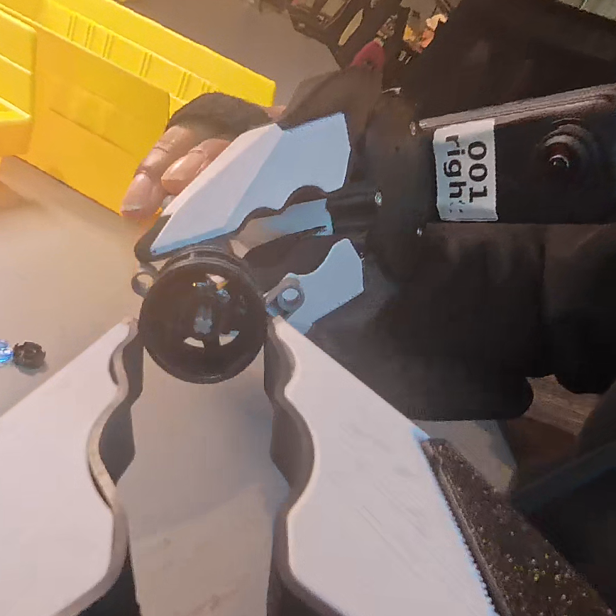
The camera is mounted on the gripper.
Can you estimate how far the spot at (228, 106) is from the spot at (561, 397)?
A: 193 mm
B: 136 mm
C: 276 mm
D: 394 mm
D
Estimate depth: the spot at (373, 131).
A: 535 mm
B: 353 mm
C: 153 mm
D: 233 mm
D
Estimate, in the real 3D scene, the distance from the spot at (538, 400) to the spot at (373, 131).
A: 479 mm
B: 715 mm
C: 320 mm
C
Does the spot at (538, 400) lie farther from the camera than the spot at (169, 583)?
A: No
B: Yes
B
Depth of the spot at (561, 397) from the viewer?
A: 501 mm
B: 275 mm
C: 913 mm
A
